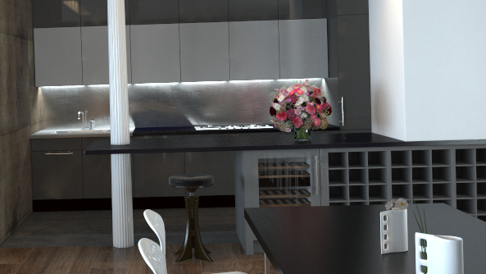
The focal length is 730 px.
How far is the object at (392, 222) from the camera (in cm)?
325.5
